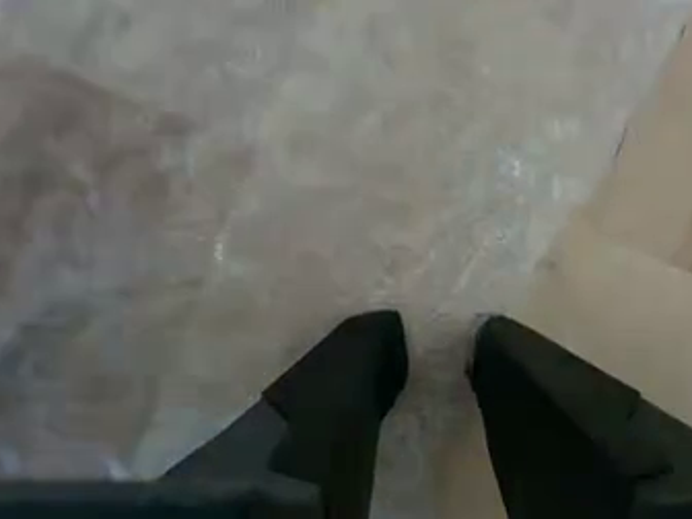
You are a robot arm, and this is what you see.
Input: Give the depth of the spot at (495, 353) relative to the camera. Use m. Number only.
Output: 0.093
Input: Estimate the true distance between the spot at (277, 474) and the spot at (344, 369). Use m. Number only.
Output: 0.025
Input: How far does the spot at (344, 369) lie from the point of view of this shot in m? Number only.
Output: 0.083
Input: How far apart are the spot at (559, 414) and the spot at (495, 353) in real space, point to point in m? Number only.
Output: 0.021
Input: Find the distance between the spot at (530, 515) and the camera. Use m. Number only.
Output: 0.083
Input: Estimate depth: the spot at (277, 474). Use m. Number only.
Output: 0.059
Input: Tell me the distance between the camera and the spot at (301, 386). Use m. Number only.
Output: 0.078
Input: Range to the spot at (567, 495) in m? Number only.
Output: 0.072
